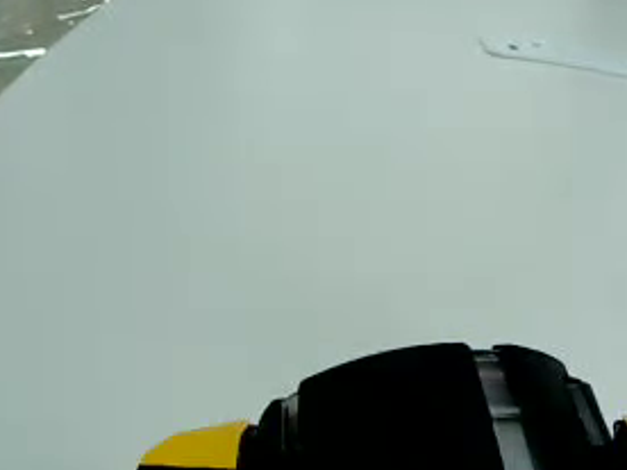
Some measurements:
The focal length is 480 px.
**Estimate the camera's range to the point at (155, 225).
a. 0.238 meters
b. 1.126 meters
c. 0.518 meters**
a

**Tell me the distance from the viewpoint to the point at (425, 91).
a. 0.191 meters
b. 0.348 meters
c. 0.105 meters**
b

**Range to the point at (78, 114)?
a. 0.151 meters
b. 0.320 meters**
b

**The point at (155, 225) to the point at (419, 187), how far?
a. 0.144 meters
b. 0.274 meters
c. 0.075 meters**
a

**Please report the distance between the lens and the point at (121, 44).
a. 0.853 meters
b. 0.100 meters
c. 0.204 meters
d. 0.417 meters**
d

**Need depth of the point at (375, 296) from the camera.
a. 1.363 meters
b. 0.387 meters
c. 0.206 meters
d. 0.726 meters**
c

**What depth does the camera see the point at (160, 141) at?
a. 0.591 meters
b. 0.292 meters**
b

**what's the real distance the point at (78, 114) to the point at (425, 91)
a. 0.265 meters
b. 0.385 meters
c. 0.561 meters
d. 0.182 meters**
a

